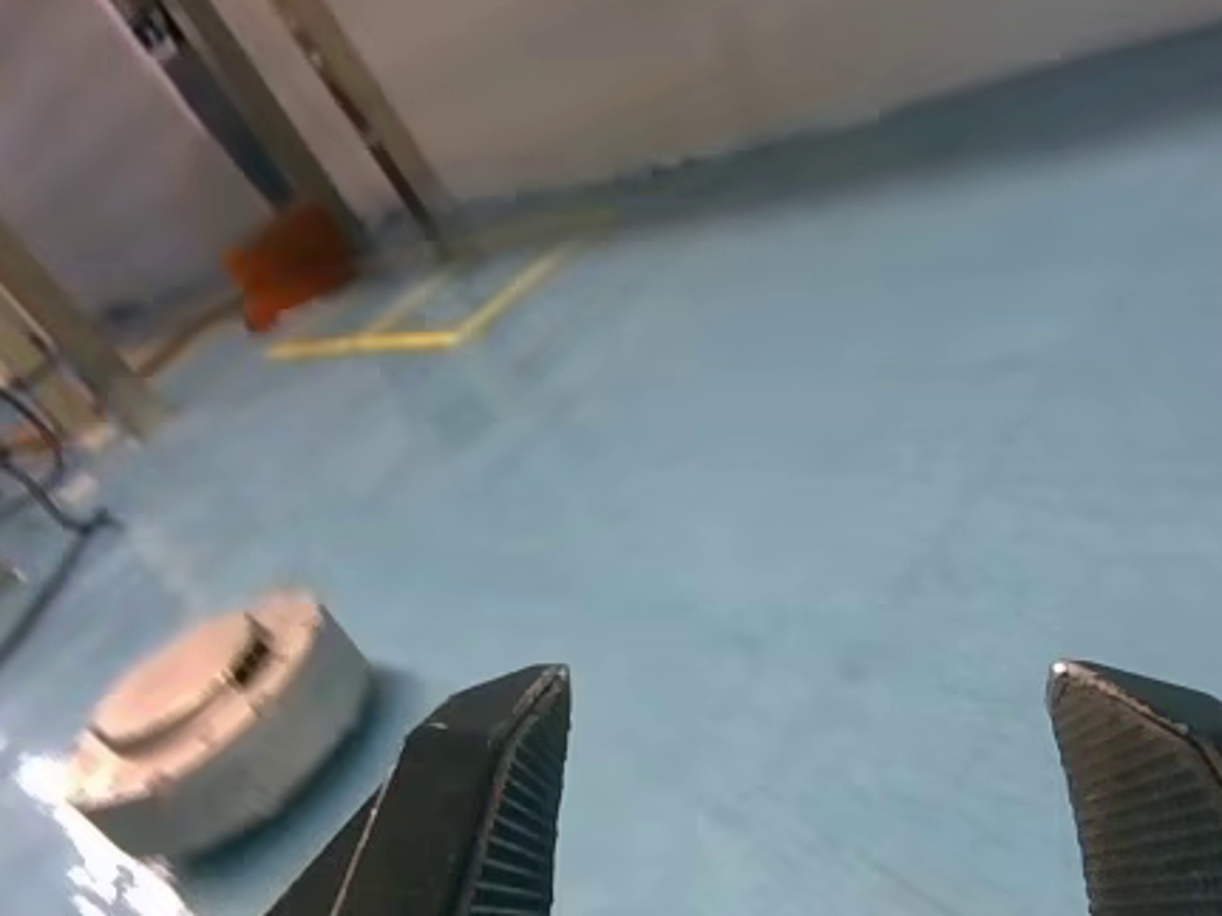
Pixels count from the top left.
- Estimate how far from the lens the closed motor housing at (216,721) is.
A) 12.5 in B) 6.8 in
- A
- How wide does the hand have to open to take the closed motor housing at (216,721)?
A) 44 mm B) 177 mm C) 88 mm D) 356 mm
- C
